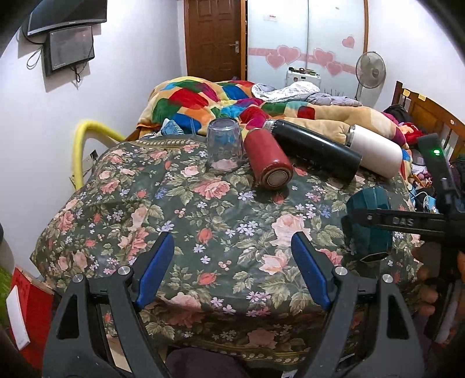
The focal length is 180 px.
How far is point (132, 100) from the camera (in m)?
1.379
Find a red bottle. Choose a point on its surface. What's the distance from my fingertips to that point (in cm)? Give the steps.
Where the fingertips would meet: pixel (232, 234), depth ≈ 13.1 cm
Red bottle: pixel (272, 167), depth ≈ 24.9 cm
Forward = object depth - fingertip depth = 24.9 - 13.1 = 11.8 cm
Right of the fingertips ≈ 5.6 cm
Down from the fingertips ≈ -6.3 cm
Distance = √(forward² + right² + down²) = √(11.8² + 5.6² + (-6.3)²) = 14.5 cm
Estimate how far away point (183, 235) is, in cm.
23.4
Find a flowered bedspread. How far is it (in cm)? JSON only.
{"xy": [233, 293], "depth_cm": 17.6}
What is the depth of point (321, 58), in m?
1.489
